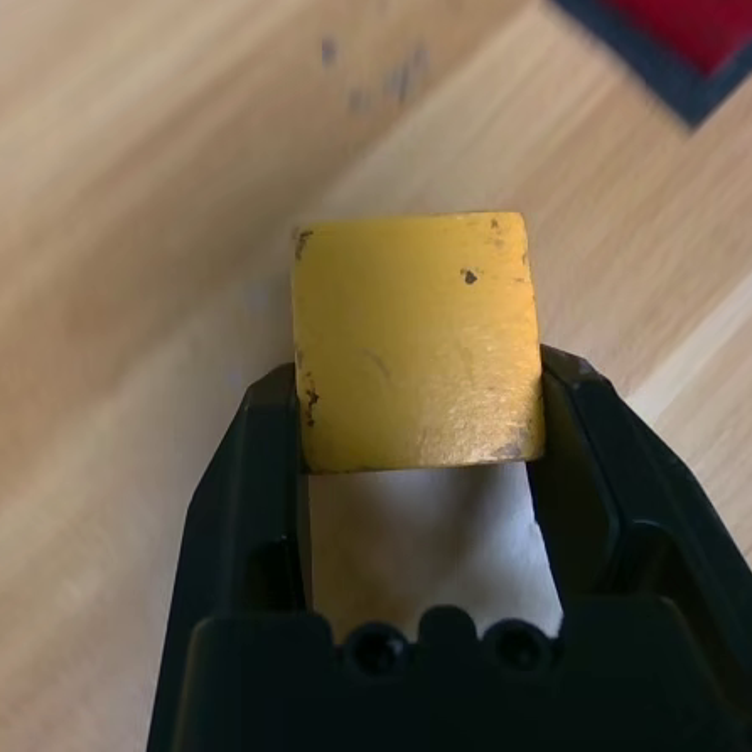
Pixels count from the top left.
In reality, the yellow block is 1.5 inches wide.
